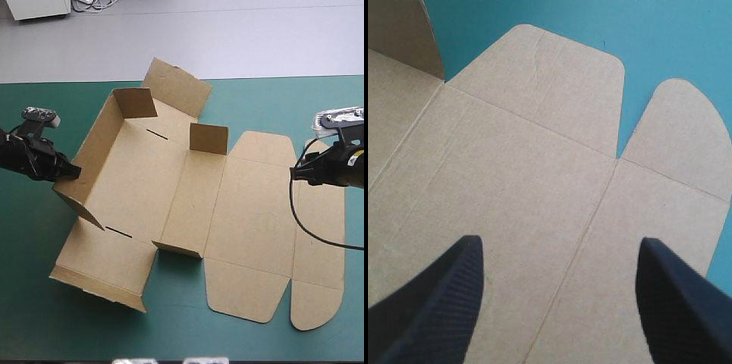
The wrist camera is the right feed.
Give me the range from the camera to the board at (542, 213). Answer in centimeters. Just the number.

31.7

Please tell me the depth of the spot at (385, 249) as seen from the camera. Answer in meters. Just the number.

0.312

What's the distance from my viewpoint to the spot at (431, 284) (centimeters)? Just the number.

8.9

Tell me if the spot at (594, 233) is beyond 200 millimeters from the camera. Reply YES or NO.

YES

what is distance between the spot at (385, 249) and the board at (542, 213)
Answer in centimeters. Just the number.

13.0

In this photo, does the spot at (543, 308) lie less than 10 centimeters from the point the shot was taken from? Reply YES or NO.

NO

